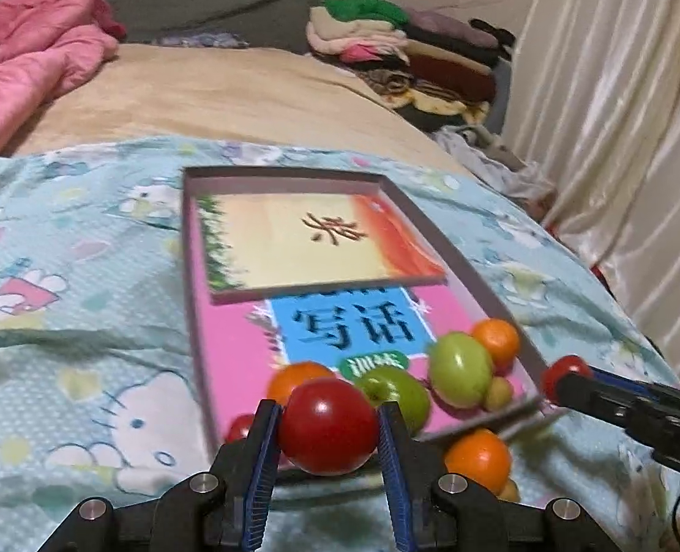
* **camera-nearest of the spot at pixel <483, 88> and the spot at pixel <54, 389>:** the spot at pixel <54, 389>
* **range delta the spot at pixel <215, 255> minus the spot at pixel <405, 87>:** -121.7 centimeters
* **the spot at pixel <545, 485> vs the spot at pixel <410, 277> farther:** the spot at pixel <410, 277>
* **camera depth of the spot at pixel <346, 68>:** 148.6 centimeters
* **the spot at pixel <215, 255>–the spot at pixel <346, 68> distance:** 151.6 centimeters
